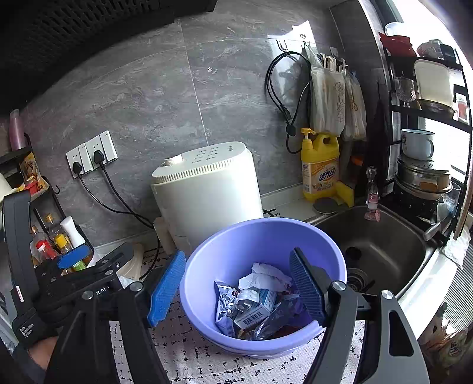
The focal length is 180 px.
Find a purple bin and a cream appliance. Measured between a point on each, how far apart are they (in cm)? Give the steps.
Purple bin: pixel (225, 258), depth ≈ 27.6 cm
Cream appliance: pixel (206, 190), depth ≈ 28.4 cm
Gap in the image plane ≈ 11.1 cm
Depth gap = 28.4 - 27.6 = 0.8 cm
Total distance = √(gap in the image plane² + depth gap²) = √(11.1² + 0.8²) = 11.1 cm
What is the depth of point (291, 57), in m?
0.42
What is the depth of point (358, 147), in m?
0.53
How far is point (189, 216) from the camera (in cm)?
30.3
